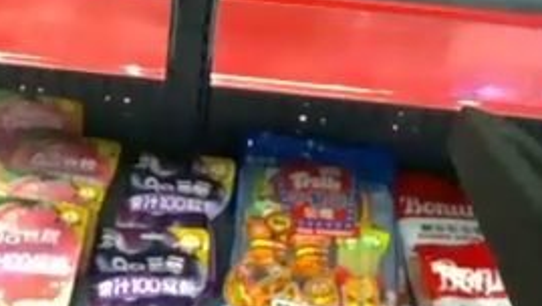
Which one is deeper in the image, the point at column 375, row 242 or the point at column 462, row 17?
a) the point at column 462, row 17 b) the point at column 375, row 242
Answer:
b) the point at column 375, row 242
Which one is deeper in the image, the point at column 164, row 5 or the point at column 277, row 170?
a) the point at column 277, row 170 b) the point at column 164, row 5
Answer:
a) the point at column 277, row 170
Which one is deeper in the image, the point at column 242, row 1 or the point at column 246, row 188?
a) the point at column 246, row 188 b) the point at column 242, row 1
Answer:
a) the point at column 246, row 188
